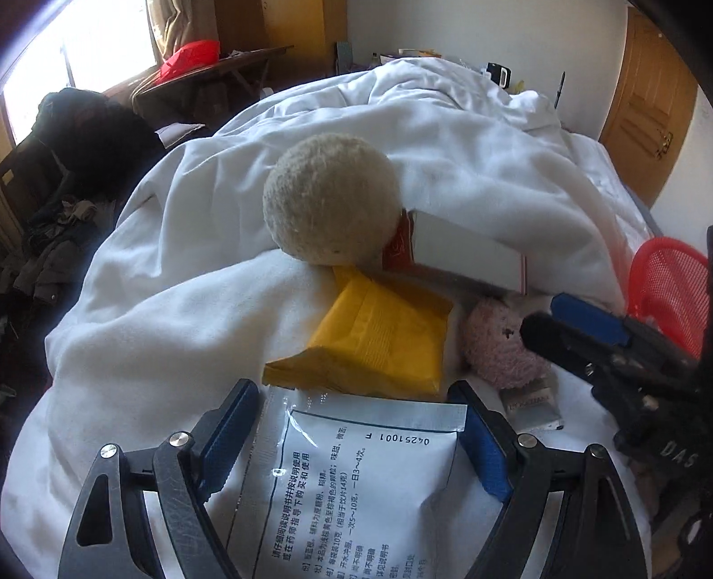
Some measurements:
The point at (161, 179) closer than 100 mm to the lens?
no
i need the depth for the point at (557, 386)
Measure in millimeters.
123 mm
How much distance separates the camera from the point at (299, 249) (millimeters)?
117 mm
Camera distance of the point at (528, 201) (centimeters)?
15.2 cm
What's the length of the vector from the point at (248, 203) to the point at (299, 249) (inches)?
3.3 in
